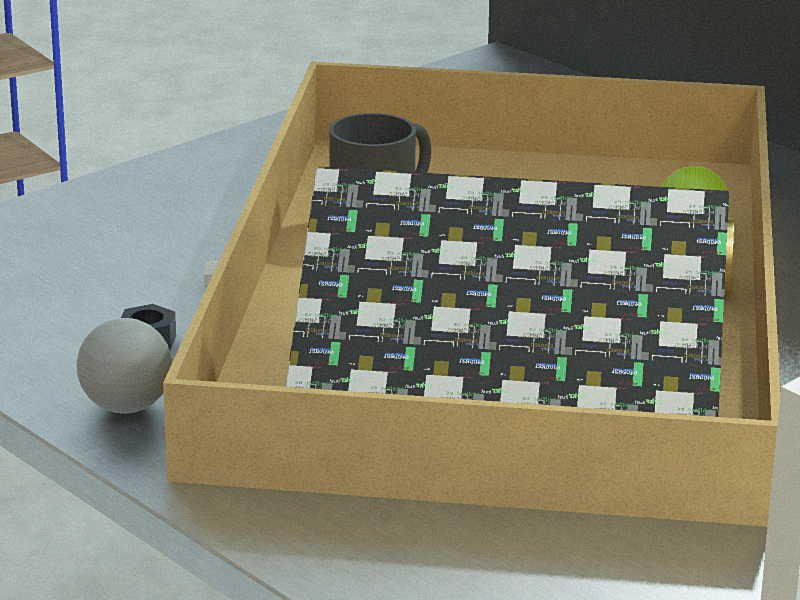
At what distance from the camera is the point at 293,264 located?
5.884 ft

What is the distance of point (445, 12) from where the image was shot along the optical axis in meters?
4.293

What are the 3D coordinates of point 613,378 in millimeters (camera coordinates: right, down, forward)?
(142, 52, 1494)

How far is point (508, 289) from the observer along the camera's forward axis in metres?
1.528

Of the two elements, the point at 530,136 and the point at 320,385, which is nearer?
the point at 320,385

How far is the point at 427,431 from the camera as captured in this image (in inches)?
57.42

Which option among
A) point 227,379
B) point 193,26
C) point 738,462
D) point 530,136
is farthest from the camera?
point 193,26

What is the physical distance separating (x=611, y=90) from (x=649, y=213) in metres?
0.440

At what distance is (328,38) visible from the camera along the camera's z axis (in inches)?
163.71

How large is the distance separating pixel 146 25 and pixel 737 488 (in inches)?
114.92

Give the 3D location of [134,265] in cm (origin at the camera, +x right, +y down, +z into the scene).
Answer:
(-21.2, -2.8, 179.6)

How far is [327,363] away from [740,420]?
0.919 ft

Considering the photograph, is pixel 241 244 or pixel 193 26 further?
pixel 193 26

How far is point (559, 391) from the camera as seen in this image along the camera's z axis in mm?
1492

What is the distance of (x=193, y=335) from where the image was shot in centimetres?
152.7

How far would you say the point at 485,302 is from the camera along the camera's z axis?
1.525m

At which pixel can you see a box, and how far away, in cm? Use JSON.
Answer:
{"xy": [513, 291], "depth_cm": 152.7}

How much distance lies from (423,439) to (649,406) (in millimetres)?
152
